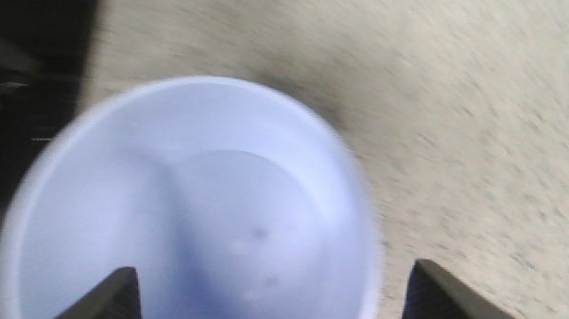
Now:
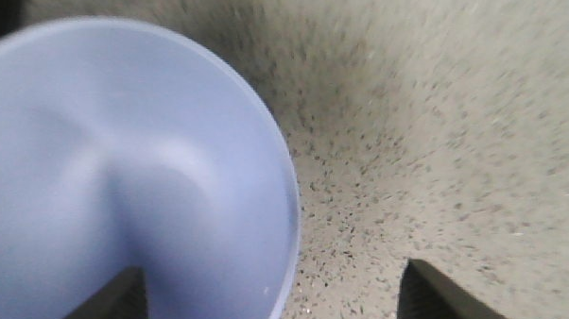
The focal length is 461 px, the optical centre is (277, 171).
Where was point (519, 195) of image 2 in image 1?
[549, 186]
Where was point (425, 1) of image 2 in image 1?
[453, 11]
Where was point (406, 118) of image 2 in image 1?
[438, 118]
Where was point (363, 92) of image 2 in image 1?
[397, 96]
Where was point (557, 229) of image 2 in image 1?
out of view
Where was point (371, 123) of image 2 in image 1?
[406, 123]
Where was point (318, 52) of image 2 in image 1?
[355, 61]
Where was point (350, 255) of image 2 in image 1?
[389, 244]
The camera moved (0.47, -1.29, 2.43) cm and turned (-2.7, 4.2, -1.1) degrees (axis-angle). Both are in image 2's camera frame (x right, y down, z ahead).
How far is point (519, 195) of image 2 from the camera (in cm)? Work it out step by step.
Same point in image 1: (549, 186)
Lens distortion: small
Without the rotation = (549, 186) rotated by (2.7, -4.2, 1.1) degrees = (505, 169)
Shift in y = 169 - 195 = -26 px
Pixels from centre = 169 - 171 = -2 px
Depth = (focal length * move down - pixels from centre * move ahead) / shift = (461 * (-1.29) - (-2) * 2.43) / (-26) = (-594.69 - (-4.86)) / (-26) = -589.83 / (-26) = 22.7 cm
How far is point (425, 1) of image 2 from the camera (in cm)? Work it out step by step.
Same point in image 1: (453, 11)
Lens distortion: small
Without the rotation = (453, 11) rotated by (2.7, -4.2, 1.1) degrees = (421, -6)
Shift in y = -6 - 1 = -7 px, too small to triangulate
Depth by eye ≈ 24.6 cm
